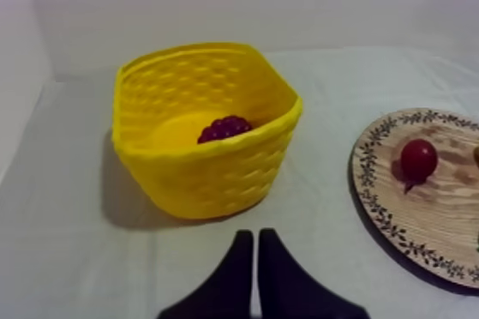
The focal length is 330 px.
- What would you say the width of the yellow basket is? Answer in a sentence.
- Width-wise, the yellow basket comes in at 17.3 cm.
